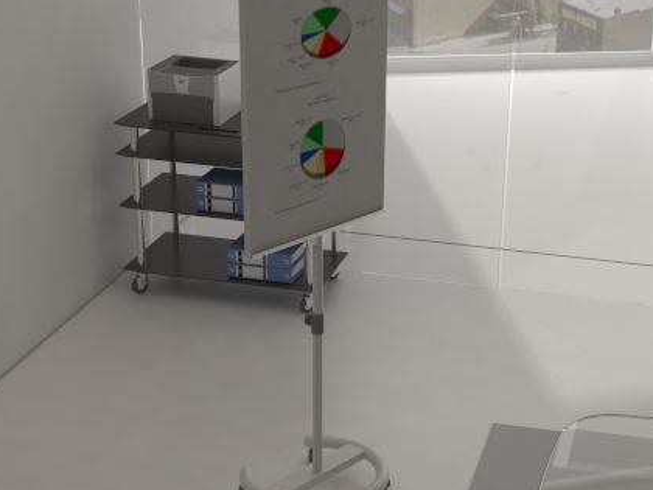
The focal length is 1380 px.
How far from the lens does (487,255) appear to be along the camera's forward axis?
7042 millimetres

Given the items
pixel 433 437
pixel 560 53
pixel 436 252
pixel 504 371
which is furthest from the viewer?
pixel 436 252

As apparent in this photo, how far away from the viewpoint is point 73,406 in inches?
229

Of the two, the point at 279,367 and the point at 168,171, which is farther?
the point at 168,171

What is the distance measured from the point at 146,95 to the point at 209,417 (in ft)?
7.10

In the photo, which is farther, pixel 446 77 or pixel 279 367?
pixel 446 77

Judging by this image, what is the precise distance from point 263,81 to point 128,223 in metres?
3.00

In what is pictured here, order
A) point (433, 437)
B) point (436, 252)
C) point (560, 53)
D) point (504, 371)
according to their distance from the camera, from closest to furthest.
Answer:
point (433, 437), point (504, 371), point (560, 53), point (436, 252)

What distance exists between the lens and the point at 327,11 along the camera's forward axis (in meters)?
4.53

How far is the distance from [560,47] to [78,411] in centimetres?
279

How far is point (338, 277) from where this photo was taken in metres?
7.20

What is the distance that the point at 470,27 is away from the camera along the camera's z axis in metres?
6.69

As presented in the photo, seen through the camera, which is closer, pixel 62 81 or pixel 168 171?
pixel 62 81

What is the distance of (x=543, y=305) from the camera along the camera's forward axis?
6.87 metres

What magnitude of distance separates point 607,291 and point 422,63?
4.81 feet

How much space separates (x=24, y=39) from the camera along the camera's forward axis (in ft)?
19.8

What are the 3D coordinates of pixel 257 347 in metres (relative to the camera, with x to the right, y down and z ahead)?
(-0.31, 0.47, 6.37)

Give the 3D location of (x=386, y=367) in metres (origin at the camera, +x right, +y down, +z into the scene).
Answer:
(0.27, 0.55, 6.17)

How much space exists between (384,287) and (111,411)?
182cm

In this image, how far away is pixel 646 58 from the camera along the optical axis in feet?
21.3

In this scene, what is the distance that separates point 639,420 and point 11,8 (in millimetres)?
3206

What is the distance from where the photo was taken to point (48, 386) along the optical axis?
5.98 m

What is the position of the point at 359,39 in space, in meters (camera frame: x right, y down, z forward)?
(0.12, -0.67, 4.67)
